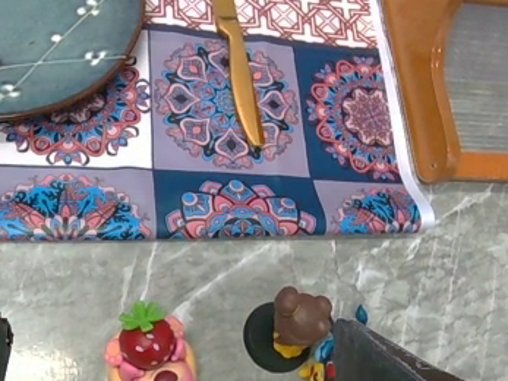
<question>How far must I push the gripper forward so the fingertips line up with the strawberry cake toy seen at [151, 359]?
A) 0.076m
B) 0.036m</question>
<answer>A</answer>
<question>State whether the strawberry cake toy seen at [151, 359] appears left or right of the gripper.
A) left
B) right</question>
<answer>A</answer>
